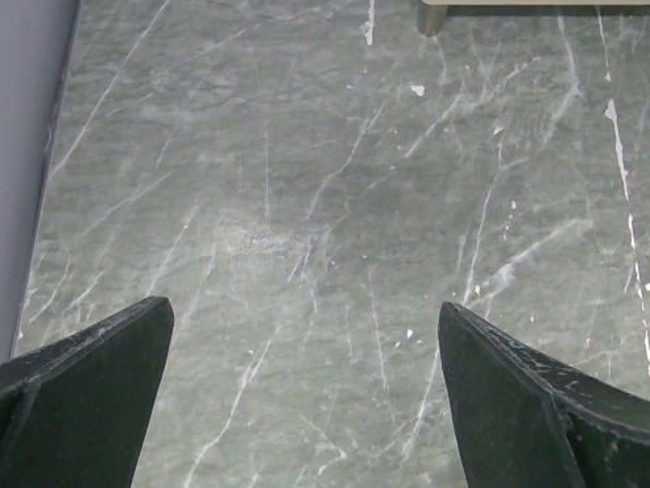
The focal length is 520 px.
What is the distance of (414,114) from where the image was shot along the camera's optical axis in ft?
1.530

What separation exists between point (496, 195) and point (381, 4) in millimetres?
219

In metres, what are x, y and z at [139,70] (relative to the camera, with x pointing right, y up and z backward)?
(-0.172, 0.160, -0.475)

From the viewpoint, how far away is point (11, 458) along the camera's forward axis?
7.7 cm

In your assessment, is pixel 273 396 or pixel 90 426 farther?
pixel 273 396

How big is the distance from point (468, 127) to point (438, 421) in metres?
0.254

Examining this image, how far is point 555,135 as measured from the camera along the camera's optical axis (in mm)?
462

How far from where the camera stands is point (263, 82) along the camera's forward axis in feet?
1.552

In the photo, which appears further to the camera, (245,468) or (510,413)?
(245,468)

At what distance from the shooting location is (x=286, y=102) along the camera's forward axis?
46.7 centimetres

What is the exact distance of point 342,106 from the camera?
1.534ft

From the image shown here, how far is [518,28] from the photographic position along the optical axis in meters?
0.495

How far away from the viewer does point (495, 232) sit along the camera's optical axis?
43.5 centimetres

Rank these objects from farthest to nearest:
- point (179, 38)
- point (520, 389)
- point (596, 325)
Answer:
1. point (179, 38)
2. point (596, 325)
3. point (520, 389)

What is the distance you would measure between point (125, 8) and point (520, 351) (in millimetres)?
516

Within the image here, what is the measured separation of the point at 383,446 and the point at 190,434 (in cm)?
14.5

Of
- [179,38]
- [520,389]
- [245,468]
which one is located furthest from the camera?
[179,38]

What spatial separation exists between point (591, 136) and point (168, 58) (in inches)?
15.49

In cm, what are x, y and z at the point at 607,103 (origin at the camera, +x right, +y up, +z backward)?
(26.0, 12.9, -47.2)

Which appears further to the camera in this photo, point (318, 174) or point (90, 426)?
point (318, 174)

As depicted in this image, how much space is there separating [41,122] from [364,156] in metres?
0.289

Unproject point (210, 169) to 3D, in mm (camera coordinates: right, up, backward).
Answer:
(-99, 64, -448)

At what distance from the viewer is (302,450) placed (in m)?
0.384
